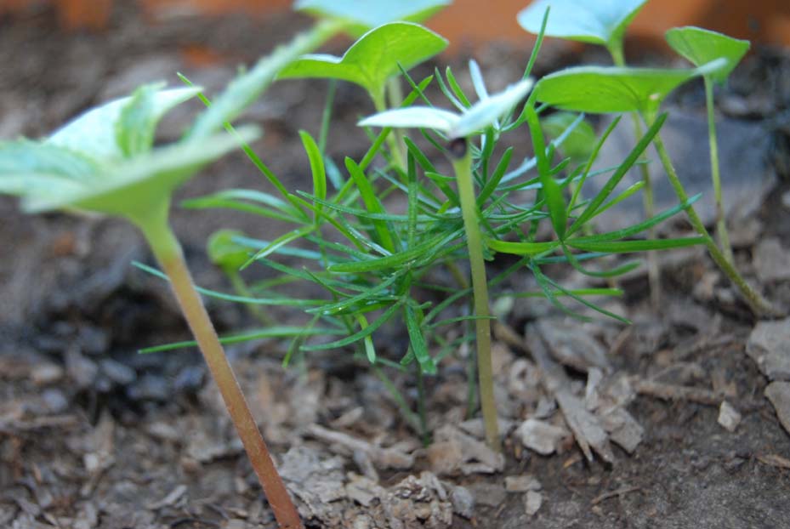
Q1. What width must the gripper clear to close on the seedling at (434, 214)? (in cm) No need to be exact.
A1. ~10 cm

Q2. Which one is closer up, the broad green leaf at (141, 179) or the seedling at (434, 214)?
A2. the broad green leaf

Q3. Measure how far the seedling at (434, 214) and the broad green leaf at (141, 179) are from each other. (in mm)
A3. ~77 mm

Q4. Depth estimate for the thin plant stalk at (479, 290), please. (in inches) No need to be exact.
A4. ~8 in

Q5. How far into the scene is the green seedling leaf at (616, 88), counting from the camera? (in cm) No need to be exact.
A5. ~20 cm

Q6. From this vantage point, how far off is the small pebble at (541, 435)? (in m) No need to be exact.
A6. ~0.24 m

